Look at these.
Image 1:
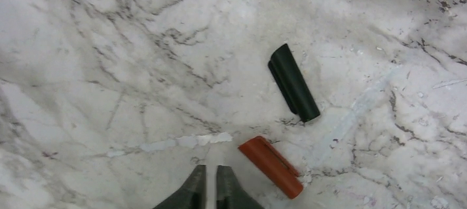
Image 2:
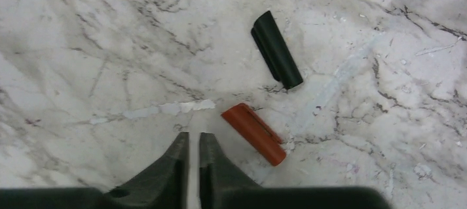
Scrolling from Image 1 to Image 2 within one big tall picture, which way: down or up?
Down.
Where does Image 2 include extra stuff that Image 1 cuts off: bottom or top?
Bottom.
